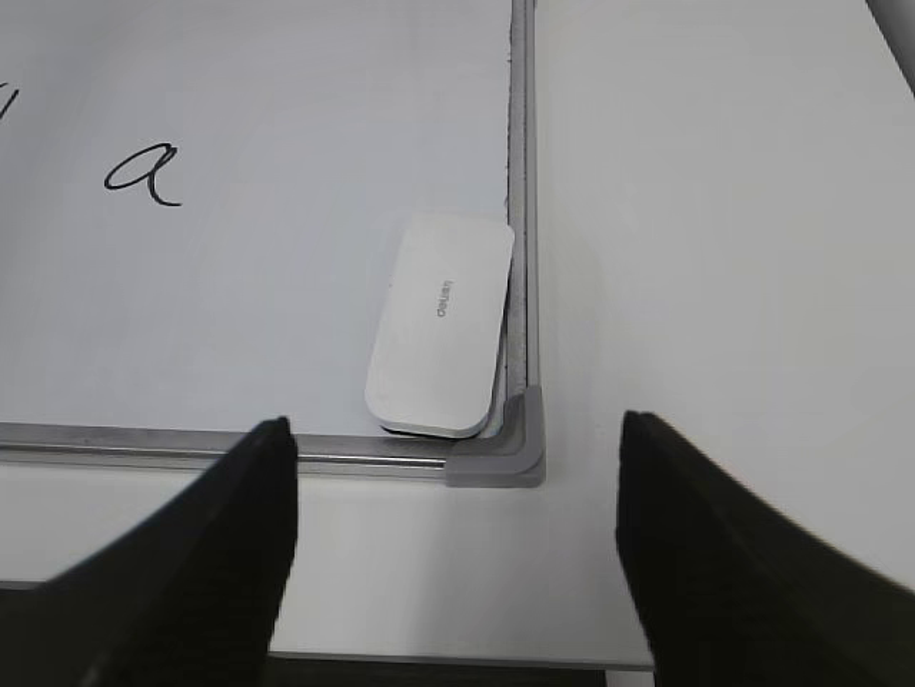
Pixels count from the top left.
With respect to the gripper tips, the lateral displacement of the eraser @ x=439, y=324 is 0.003 m left.
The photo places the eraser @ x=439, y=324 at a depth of 0.364 m.
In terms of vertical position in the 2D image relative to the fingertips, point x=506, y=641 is further down.
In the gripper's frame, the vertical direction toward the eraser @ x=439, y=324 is down.
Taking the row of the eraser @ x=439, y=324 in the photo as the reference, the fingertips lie below it.
